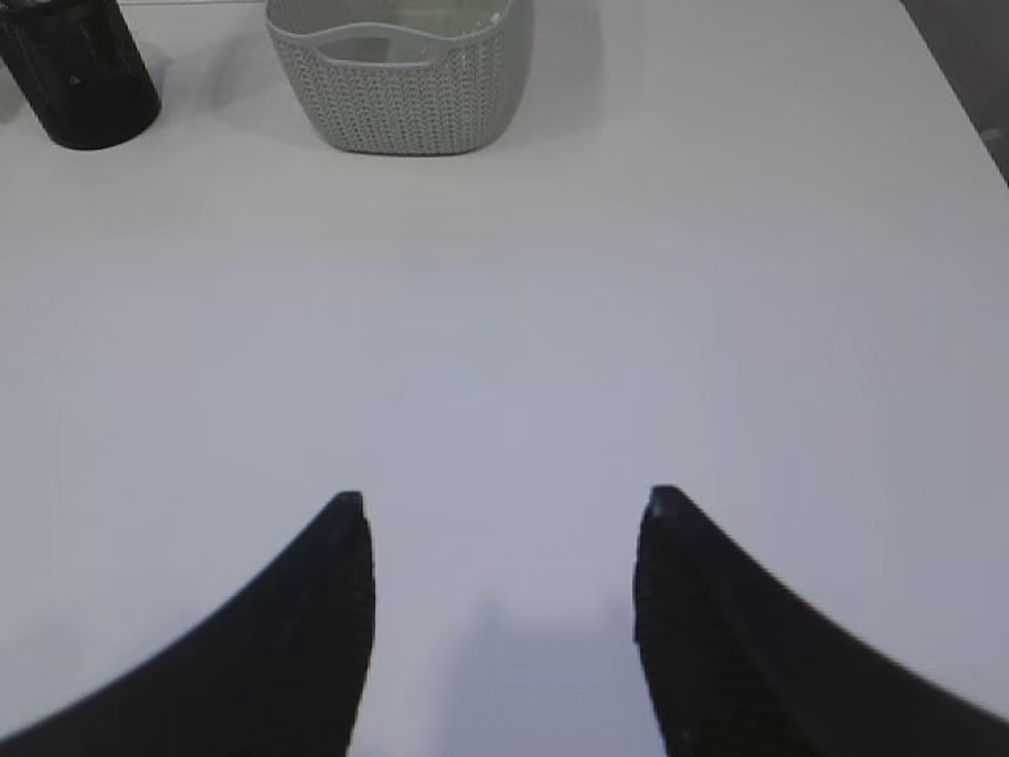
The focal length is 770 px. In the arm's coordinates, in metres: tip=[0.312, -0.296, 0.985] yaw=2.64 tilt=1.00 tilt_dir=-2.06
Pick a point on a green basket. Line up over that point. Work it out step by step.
Green basket: at (396, 95)
Where the gripper would land: (500, 717)
Offset right in the picture ≈ -0.060 m
Offset up in the picture ≈ 0.341 m
Picture right, in the arm's axes = (cos(yaw), sin(yaw)) = (cos(2.64), sin(2.64)) = (-0.877, 0.481)
Picture up, in the arm's axes = (-sin(yaw), cos(yaw)) = (-0.481, -0.877)
Move = offset right · picture right + offset up · picture up = -0.060 · (-0.877, 0.481) + 0.341 · (-0.481, -0.877) = (-0.111, -0.328) m
Goal = tip + move = (0.312, -0.296) + (-0.111, -0.328) = (0.201, -0.624) m
Distance to move = √((-0.111)² + (-0.328)²) = 0.346 m
Lined up already (within 0.02 m)? 0.346 ≥ 0.02, so no
